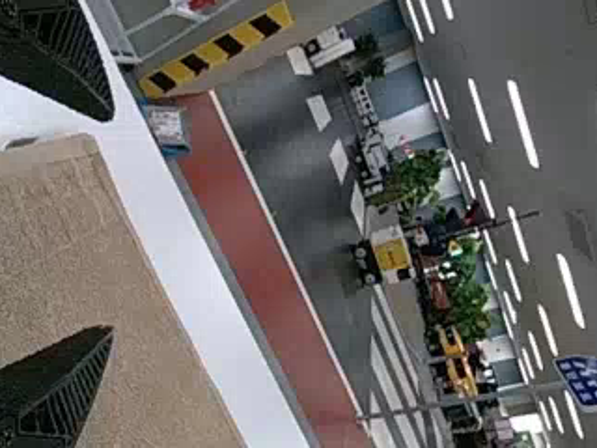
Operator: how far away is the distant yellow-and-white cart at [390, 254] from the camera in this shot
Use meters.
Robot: 5.39 meters
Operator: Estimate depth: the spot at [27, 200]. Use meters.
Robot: 0.24 meters
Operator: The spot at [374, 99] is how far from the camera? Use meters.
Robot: 11.25 meters
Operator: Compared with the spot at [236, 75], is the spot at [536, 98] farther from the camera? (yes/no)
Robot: yes
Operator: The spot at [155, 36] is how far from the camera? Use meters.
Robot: 1.81 meters
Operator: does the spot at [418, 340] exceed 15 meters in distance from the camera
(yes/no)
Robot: no
